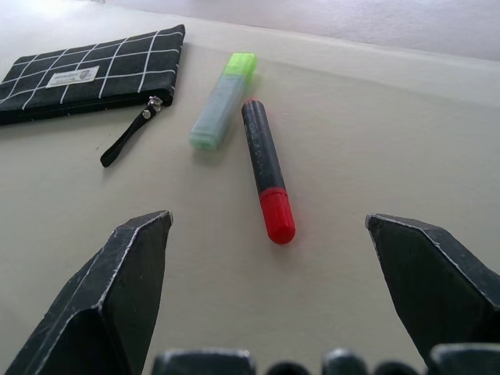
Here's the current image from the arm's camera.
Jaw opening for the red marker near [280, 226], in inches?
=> 0.6 in.
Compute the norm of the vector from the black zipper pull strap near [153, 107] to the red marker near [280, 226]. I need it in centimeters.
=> 16.1 cm.
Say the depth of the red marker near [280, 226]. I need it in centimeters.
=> 15.7 cm.
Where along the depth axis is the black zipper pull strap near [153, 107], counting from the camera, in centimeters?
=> 25.5 cm.
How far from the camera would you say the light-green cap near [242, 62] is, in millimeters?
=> 260 mm.
